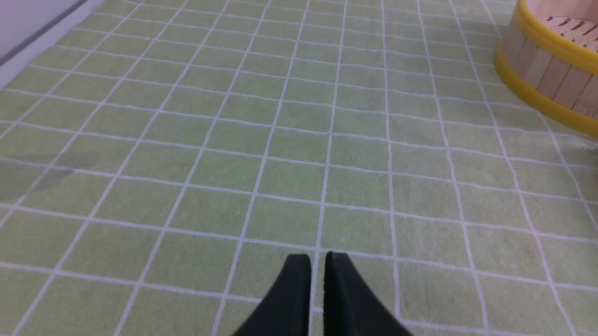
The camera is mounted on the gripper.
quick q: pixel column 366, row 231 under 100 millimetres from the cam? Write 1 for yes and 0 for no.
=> 0
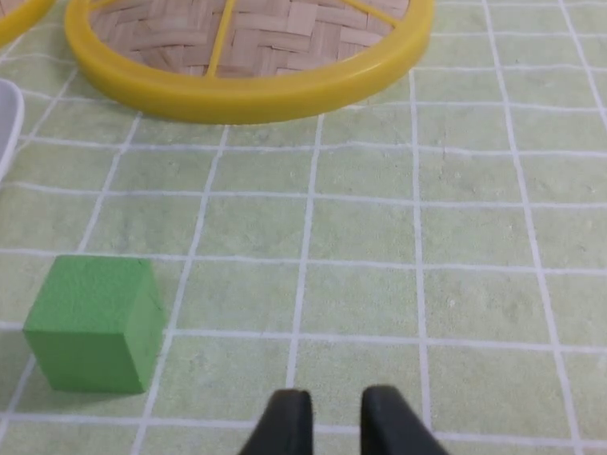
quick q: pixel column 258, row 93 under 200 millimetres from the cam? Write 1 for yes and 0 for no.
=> 0
